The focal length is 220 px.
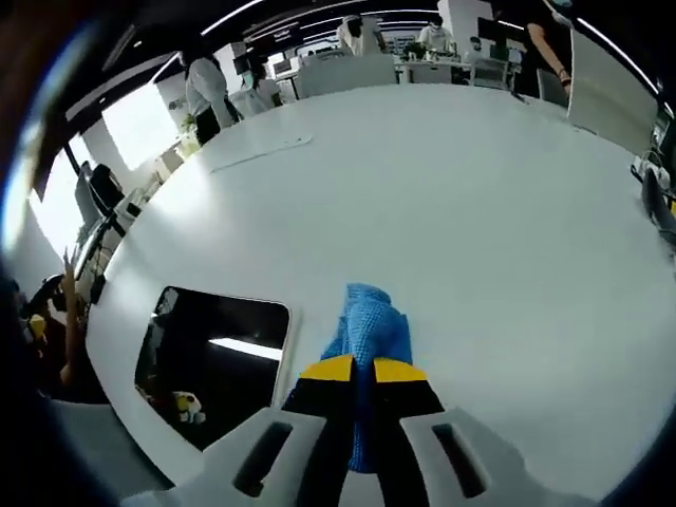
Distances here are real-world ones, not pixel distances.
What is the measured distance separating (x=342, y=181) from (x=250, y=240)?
136mm

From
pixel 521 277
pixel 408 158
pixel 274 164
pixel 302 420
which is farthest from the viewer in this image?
pixel 274 164

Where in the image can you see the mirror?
(211, 354)

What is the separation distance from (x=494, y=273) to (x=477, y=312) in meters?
0.040

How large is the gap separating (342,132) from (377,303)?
0.383m

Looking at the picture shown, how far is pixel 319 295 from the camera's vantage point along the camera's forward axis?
7.08 inches

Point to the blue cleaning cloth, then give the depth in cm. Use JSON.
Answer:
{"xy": [368, 330], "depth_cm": 10.4}

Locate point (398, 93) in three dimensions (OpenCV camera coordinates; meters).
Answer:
(0.158, -0.520, 0.553)

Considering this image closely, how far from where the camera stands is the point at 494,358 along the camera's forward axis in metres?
0.119

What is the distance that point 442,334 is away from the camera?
141mm

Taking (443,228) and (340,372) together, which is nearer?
(340,372)

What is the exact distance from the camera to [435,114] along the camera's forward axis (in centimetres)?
38.8

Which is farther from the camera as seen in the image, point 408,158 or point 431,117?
point 431,117

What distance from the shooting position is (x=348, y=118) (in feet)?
1.446

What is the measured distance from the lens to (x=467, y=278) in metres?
0.161

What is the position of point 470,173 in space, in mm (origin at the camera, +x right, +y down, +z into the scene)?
(155, -107, 239)

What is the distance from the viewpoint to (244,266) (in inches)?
8.60

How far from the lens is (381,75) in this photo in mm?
722

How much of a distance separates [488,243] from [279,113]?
817 mm
